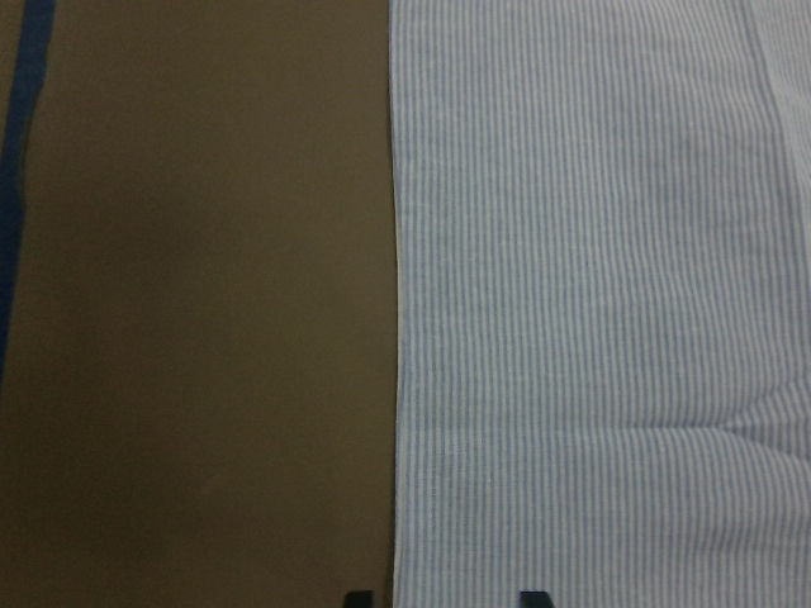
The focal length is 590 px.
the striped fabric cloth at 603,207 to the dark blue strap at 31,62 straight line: 19.3 cm.
